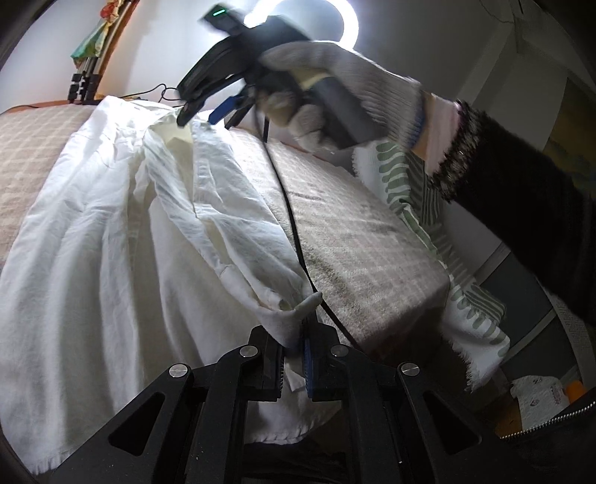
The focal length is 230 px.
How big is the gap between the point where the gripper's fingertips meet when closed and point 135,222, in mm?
133

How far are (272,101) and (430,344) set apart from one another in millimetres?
790

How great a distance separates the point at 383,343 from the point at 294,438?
6.58 inches

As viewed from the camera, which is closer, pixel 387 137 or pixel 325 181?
pixel 387 137

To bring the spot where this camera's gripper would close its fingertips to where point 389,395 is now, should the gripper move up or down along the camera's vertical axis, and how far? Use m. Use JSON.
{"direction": "down", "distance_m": 0.018}

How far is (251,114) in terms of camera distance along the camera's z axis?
0.592 meters

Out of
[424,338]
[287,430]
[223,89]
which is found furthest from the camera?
[424,338]

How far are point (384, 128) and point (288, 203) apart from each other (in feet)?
0.609

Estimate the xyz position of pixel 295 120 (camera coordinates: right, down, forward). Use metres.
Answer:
(0.000, -0.097, 0.156)

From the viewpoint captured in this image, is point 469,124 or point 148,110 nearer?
point 469,124

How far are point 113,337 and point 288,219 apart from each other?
0.235 m

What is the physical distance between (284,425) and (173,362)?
7.6 cm

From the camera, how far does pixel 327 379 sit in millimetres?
69

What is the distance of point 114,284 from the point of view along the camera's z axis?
101 millimetres

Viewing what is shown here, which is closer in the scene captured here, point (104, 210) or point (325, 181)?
point (104, 210)

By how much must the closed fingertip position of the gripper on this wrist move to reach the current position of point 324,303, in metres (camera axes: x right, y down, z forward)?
(0.027, 0.017, 0.073)

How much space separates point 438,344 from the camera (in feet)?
1.983

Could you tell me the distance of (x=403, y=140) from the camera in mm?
152

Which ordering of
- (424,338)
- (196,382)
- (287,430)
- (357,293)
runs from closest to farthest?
1. (196,382)
2. (287,430)
3. (357,293)
4. (424,338)

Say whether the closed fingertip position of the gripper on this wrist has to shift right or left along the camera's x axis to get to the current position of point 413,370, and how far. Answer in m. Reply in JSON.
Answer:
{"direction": "right", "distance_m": 0.042}

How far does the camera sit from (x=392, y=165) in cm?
78.1

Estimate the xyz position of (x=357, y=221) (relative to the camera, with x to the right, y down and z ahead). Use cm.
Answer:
(12.3, -5.1, 43.6)

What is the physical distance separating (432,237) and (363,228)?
77.5 centimetres

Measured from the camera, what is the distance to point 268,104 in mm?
157

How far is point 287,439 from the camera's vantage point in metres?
0.104

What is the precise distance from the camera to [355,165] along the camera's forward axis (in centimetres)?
85.6

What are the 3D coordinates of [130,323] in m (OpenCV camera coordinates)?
(-0.085, 0.040, 0.092)
